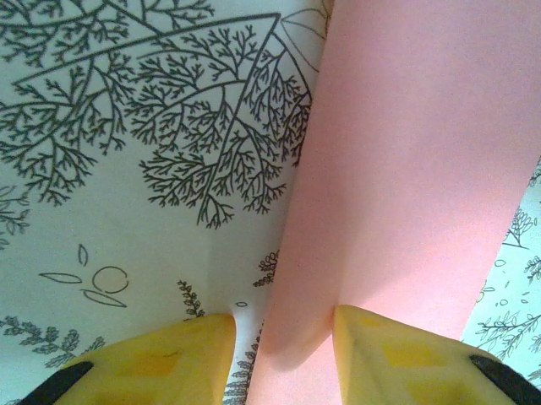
depth to the point at 527,126 (millimetres) = 100
viewer distance to the point at 183,67 (millimetres) = 64
farther from camera (the point at 144,41 vs the point at 262,244) = point at 262,244
the point at 410,332 observed depth (millimetres) = 73
